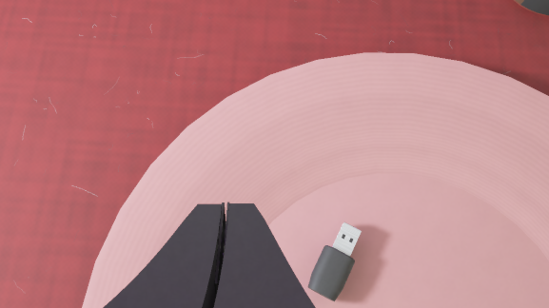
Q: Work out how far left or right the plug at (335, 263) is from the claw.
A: Right 3.9 centimeters
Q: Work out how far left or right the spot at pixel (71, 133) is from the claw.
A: Left 8.2 centimeters
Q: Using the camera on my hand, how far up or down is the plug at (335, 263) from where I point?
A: Down 7.3 centimeters
